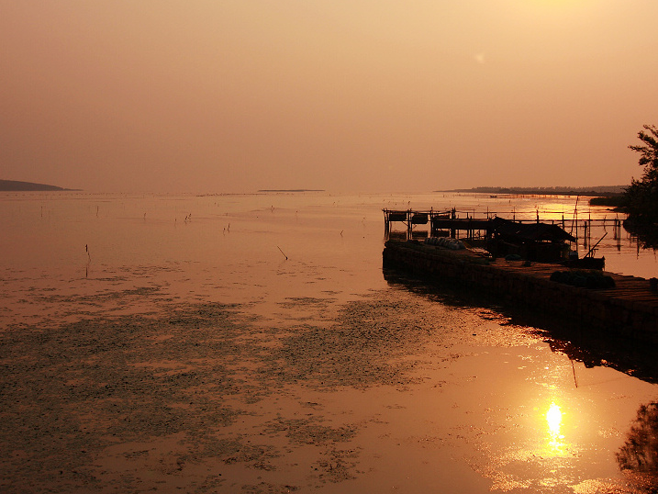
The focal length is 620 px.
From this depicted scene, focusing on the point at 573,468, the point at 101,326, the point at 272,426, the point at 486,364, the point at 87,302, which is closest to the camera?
the point at 573,468

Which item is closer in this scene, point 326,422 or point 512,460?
point 512,460

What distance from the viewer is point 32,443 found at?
37.2 feet

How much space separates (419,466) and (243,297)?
1894cm

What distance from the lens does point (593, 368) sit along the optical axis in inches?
653

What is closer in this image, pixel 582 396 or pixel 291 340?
pixel 582 396

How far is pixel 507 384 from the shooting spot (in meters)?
15.1

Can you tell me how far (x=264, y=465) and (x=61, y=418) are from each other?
16.2 ft

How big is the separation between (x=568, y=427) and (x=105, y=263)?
36419 mm

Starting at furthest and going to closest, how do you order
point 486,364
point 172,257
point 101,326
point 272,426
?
point 172,257 → point 101,326 → point 486,364 → point 272,426

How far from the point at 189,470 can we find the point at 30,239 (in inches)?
2442

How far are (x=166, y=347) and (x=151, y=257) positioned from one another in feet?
96.7

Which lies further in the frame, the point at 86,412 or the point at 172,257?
the point at 172,257

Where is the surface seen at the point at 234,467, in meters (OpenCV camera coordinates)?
(-1.56, 3.65, 10.32)

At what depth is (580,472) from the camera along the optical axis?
9.92m

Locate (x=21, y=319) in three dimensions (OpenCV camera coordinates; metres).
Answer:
(-11.15, 2.65, 23.00)

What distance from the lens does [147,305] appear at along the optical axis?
86.1ft

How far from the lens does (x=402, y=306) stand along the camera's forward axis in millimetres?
26925

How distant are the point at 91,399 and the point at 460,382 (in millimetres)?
8600

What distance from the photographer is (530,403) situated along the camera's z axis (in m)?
13.6

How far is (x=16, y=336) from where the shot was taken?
66.4ft

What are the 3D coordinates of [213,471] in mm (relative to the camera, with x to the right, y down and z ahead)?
(-1874, 3647, 10167)

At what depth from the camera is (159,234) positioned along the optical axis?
73307 mm
